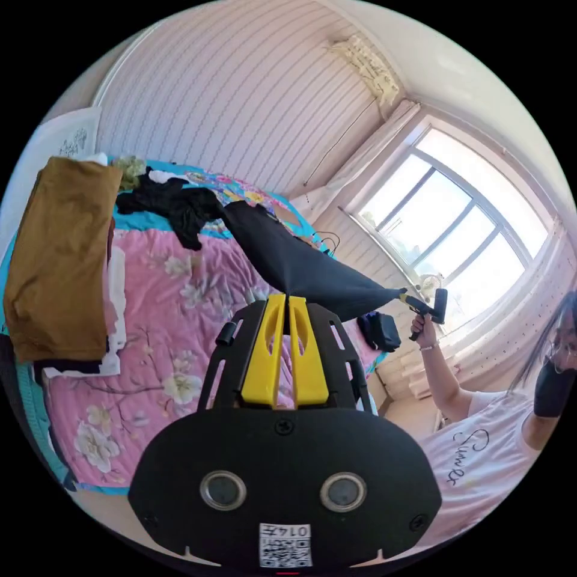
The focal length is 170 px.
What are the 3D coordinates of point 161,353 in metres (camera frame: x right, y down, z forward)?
(-0.336, 0.153, 0.348)

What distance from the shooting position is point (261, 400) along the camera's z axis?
59mm

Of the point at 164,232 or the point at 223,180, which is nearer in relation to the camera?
the point at 164,232

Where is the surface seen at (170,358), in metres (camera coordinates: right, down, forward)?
(-0.311, 0.166, 0.357)

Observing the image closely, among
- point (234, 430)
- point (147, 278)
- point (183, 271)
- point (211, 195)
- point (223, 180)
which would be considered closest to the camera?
point (234, 430)

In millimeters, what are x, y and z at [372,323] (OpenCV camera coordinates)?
(523, 180, 991)

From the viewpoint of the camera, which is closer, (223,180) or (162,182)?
(162,182)

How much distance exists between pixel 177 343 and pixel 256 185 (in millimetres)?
2004

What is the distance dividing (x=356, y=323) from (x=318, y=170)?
2041 millimetres

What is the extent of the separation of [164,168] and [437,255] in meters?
2.877

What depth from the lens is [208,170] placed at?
1352 mm

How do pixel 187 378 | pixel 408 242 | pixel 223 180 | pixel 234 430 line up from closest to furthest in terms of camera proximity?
pixel 234 430, pixel 187 378, pixel 223 180, pixel 408 242

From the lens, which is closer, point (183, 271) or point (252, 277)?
point (183, 271)

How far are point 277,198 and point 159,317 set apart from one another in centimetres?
188.7

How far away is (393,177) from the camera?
67.43 inches

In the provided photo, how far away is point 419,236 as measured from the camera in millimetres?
1612

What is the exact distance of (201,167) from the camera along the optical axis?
4.248ft

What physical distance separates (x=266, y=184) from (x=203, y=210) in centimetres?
134.2

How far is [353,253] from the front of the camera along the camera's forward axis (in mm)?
2055

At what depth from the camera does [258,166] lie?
5.176 feet

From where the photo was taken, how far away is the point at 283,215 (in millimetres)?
1577

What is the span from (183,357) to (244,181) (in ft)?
6.464

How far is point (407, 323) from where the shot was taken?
5.240 ft
